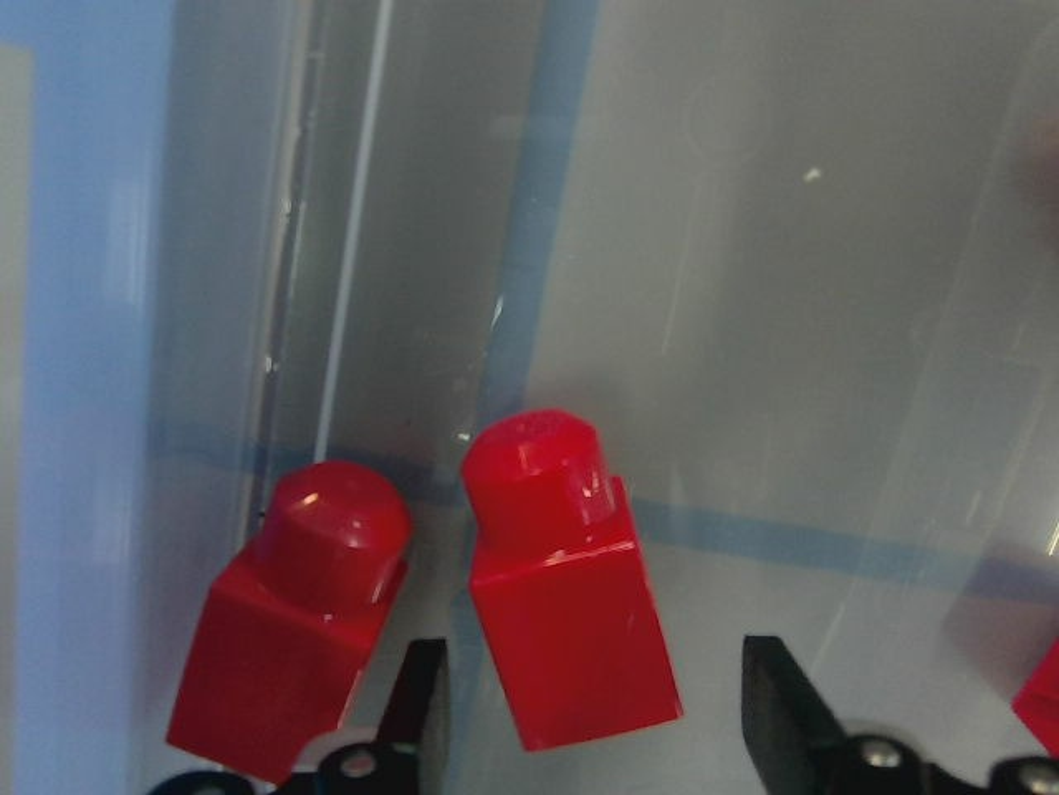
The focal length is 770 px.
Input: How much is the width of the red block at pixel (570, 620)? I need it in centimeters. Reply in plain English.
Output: The true width of the red block at pixel (570, 620) is 3.2 cm.
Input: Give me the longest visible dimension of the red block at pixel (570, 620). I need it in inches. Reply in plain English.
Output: At its longest, the red block at pixel (570, 620) measures roughly 2.5 in.
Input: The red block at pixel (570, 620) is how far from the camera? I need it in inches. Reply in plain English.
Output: The red block at pixel (570, 620) has a depth from the camera of 5.4 in.
